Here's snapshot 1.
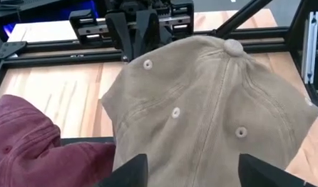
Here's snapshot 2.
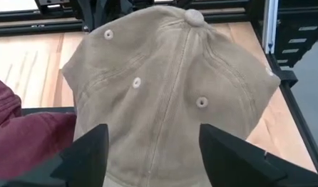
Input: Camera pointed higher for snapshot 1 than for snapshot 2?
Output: yes
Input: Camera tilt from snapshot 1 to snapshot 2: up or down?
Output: down
